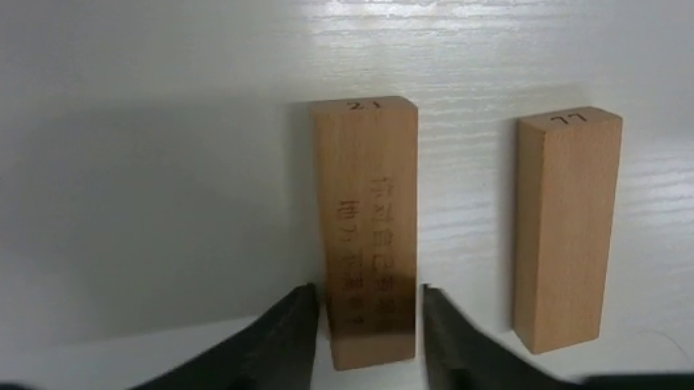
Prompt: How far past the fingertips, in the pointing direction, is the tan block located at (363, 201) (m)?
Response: 0.006 m

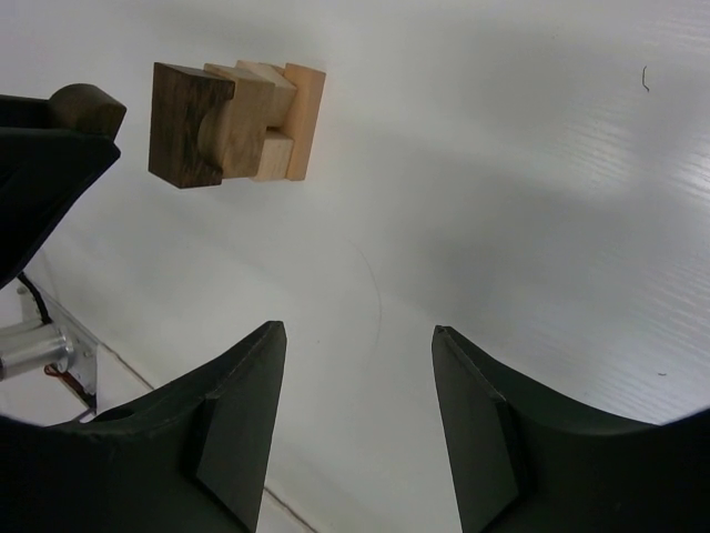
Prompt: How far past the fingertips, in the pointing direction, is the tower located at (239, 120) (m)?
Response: 0.150 m

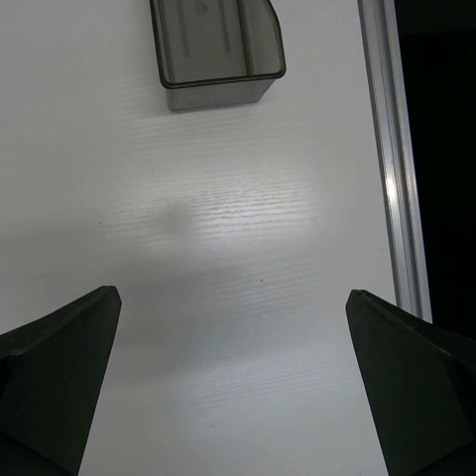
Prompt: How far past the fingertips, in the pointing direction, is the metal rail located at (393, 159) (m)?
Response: 0.187 m

